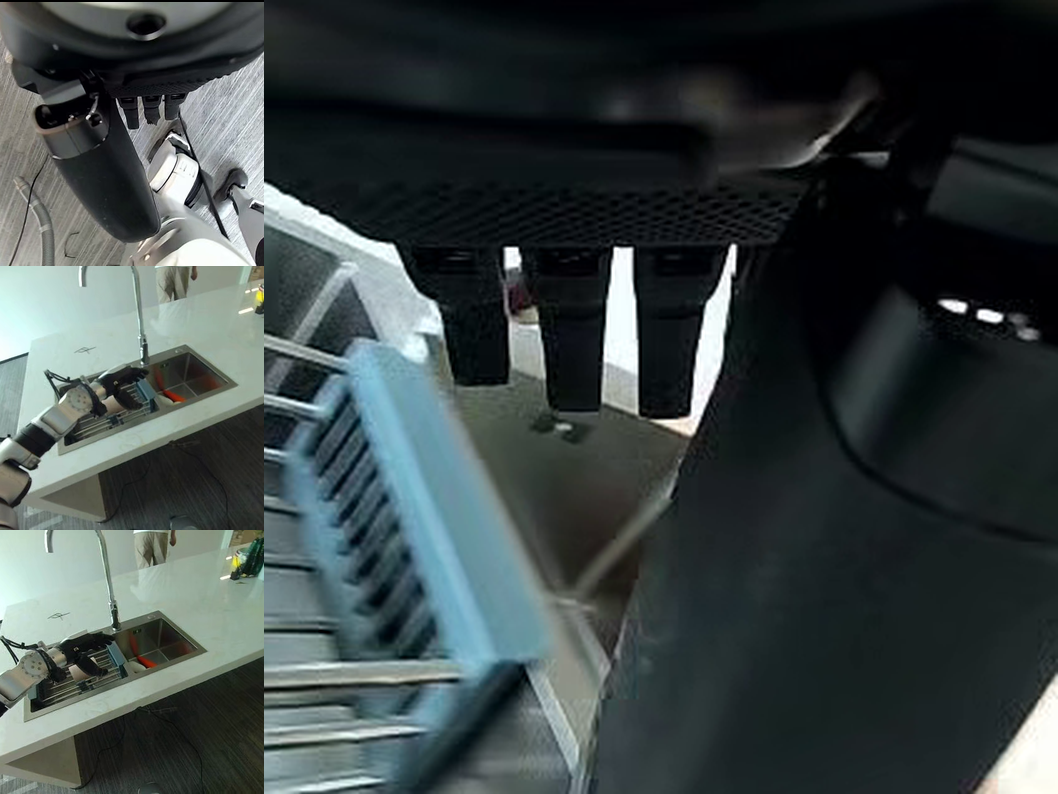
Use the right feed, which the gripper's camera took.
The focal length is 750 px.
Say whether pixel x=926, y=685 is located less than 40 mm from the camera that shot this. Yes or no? no
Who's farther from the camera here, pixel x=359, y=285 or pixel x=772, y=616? pixel x=359, y=285
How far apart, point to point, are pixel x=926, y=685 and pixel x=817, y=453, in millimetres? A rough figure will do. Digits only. 27
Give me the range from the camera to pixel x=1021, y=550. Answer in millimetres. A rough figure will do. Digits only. 70
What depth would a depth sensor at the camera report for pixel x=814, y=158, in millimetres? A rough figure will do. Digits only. 69
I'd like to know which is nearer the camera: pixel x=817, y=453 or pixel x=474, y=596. pixel x=817, y=453
